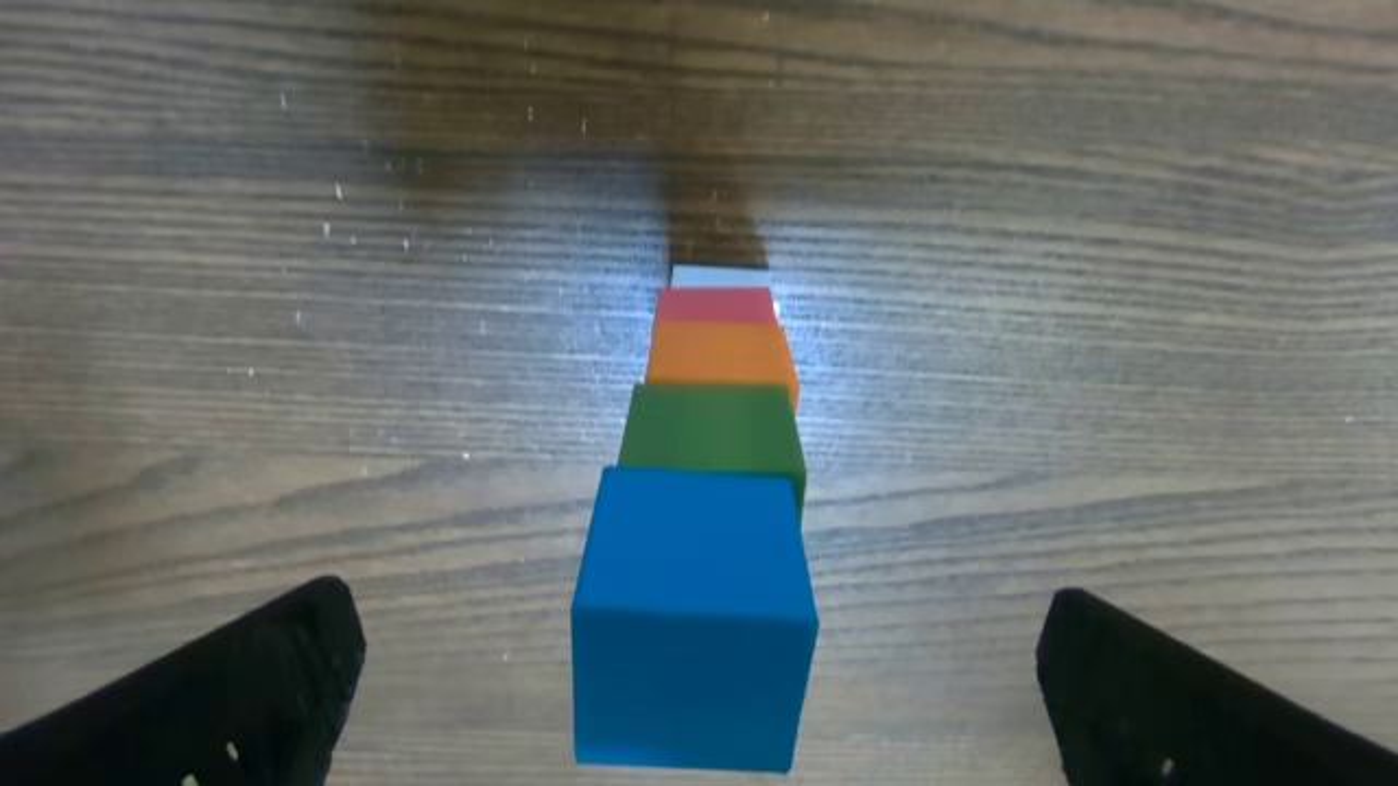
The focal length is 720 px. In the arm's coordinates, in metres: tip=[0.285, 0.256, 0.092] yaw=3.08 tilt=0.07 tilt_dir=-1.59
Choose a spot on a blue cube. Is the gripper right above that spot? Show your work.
Blue cube: at (697, 612)
Spot straight below the gripper: (698, 620)
Gap right in the picture ≈ 0.000 m
Gap up in the picture ≈ 0.010 m
Picture right, in the arm's axes = (cos(yaw), sin(yaw)) = (cos(3.08), sin(3.08)) = (-0.998, 0.062)
Picture up, in the arm's axes = (-sin(yaw), cos(yaw)) = (-0.062, -0.998)
Move = gap right × picture right + gap up × picture up = 0.000 × (-0.998, 0.062) + 0.010 × (-0.062, -0.998) = (-0.001, -0.010) m
Target = tip + move = (0.285, 0.256) + (-0.001, -0.010) = (0.284, 0.246) m
Length of the move = √((-0.001)² + (-0.010)²) = 0.010 m
Lined up (within 0.02 m)? 0.010 < 0.02, so yes
